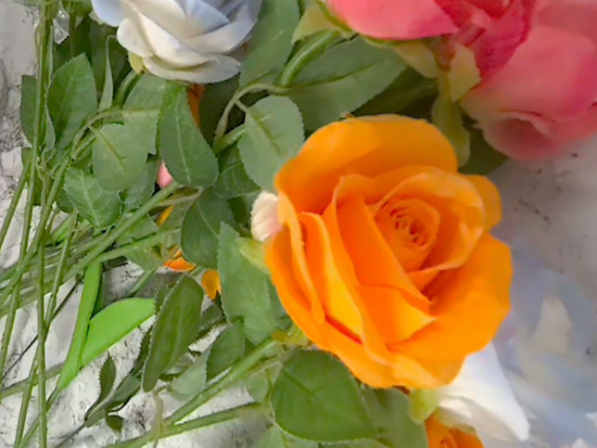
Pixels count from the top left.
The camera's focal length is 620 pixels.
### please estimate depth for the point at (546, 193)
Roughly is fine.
Roughly 27 centimetres from the viewpoint.

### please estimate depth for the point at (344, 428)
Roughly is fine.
Roughly 24 centimetres from the viewpoint.

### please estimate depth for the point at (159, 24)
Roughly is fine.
Roughly 26 centimetres from the viewpoint.

